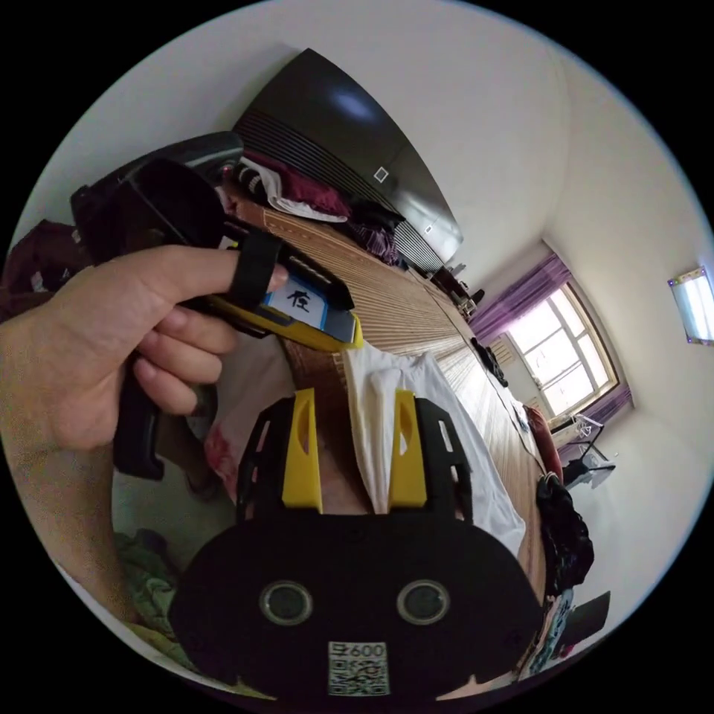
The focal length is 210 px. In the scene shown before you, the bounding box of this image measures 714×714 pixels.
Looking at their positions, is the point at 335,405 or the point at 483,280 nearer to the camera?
the point at 335,405

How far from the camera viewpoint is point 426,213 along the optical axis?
1.93 m

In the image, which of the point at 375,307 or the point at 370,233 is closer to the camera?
the point at 375,307

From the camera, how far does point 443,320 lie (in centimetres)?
148.0

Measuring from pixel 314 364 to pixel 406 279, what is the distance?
51.17 inches

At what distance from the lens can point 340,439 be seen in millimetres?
327

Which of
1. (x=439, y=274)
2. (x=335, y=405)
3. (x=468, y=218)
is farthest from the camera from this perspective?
(x=439, y=274)

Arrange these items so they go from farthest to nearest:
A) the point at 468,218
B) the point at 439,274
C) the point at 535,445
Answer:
the point at 439,274 → the point at 468,218 → the point at 535,445

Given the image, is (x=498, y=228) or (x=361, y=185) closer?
(x=361, y=185)

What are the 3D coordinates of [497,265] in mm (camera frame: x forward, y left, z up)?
(4500, -3793, 2759)

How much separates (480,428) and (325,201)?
1.24m

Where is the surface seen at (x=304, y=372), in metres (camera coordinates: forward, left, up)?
(0.360, 0.091, -0.007)

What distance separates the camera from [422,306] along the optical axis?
4.155 feet

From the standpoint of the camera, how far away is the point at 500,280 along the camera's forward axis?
16.883ft

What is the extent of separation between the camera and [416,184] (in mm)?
1518

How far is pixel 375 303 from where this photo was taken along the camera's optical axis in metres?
0.76

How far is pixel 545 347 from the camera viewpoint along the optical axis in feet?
16.02

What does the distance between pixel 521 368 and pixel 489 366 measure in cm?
506.2

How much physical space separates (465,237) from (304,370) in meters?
3.88

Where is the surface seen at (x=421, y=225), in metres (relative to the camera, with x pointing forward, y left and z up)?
(2.067, -0.756, 1.663)

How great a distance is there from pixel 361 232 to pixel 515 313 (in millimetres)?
6088

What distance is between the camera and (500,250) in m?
3.83

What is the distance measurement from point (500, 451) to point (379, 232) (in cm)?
146.1
